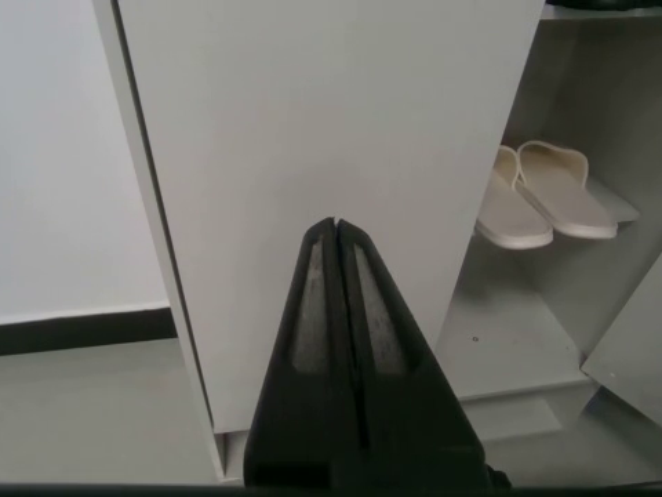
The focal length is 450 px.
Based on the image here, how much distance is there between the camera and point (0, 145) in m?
0.51

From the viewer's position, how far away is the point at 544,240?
0.43 meters

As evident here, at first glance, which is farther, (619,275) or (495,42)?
(619,275)

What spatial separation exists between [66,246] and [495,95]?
0.59 m

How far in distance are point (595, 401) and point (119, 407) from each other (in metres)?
0.74

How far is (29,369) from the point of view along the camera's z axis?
70.0 cm

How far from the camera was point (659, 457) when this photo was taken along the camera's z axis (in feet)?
2.21

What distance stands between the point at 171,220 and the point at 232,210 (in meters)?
0.04

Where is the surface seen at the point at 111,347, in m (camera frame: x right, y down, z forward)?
(-0.374, 0.168, 0.741)

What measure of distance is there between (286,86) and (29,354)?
2.358 feet

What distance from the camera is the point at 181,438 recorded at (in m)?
0.64

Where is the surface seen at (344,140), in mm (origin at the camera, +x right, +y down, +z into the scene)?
(8, -68, 288)

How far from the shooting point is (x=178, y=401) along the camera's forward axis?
0.68 metres

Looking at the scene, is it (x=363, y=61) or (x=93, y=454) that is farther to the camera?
(x=93, y=454)

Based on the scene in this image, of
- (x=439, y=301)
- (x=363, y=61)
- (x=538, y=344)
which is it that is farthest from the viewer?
(x=538, y=344)

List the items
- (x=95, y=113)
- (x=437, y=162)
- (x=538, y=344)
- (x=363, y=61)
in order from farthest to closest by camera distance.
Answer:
(x=538, y=344) > (x=95, y=113) > (x=437, y=162) > (x=363, y=61)

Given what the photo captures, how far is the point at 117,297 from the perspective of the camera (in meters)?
0.70

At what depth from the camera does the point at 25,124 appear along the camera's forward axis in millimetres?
504

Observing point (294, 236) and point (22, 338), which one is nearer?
point (294, 236)

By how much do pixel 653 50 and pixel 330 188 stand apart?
40.1 centimetres

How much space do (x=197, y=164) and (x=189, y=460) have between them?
0.51 metres

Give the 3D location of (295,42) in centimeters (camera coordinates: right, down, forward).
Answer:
(-1.9, -11.1, 24.2)

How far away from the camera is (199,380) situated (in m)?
0.41
